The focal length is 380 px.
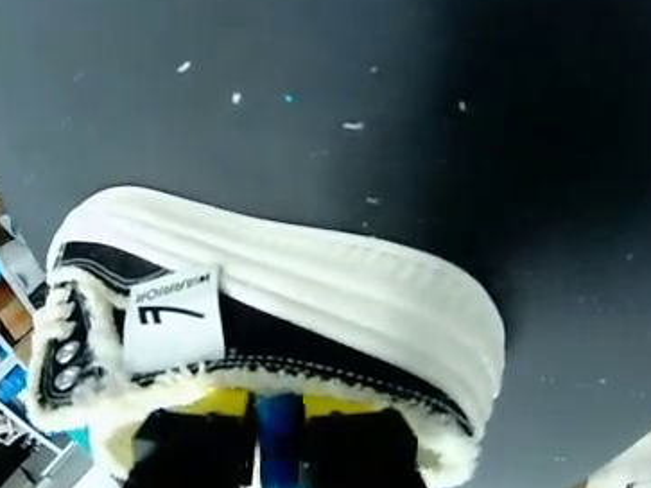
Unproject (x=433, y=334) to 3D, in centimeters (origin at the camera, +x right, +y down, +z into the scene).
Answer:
(2.9, 2.4, 9.4)

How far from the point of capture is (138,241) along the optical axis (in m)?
0.139

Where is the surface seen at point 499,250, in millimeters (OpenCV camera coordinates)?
(50, 2, 99)

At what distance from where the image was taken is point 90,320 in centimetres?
12.3

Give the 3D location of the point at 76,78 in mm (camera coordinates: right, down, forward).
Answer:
(-117, -81, 139)

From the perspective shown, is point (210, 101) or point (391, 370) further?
point (210, 101)

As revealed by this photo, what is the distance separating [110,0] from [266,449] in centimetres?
15.8

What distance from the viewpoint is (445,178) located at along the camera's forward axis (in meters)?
0.095

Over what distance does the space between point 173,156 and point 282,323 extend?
3.35 inches

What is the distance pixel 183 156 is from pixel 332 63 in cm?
7.7

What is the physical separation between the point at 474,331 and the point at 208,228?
9.9 centimetres

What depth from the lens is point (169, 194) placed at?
0.158 m

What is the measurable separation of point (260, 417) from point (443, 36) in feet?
0.332

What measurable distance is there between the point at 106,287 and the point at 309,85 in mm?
110

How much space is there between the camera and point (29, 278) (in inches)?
76.59

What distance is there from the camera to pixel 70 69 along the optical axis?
0.449 ft

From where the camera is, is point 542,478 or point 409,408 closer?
point 409,408

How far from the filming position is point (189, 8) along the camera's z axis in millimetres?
93

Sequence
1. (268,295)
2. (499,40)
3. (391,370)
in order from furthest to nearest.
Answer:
(268,295) > (391,370) > (499,40)

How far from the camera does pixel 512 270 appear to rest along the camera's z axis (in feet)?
0.332

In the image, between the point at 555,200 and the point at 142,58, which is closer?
the point at 555,200

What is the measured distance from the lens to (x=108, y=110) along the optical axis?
0.466 feet

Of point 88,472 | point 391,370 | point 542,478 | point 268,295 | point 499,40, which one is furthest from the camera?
point 88,472
